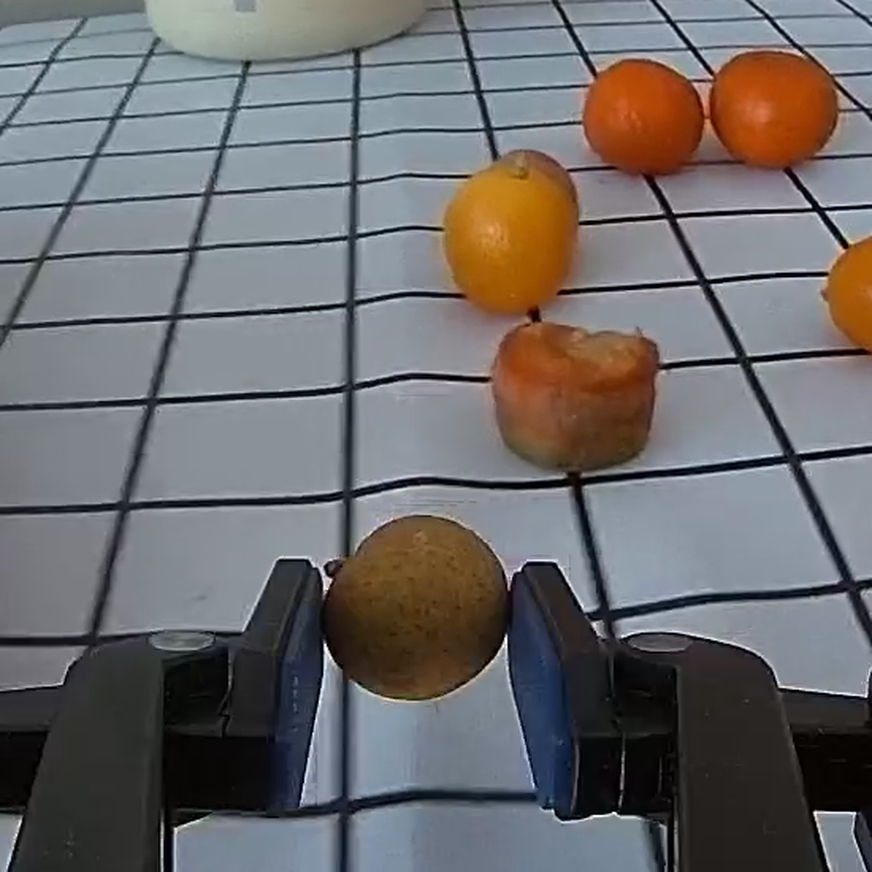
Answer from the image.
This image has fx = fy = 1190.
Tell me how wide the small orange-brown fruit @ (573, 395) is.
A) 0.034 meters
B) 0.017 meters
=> A) 0.034 meters
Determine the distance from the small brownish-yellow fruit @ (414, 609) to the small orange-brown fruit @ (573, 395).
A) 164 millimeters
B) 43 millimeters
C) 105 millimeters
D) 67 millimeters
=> C) 105 millimeters
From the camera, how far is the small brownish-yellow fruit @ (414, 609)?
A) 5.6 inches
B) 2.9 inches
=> A) 5.6 inches
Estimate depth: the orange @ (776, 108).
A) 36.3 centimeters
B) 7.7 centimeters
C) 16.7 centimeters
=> A) 36.3 centimeters
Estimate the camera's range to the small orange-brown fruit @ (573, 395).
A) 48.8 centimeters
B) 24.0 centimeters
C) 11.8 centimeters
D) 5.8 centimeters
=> B) 24.0 centimeters
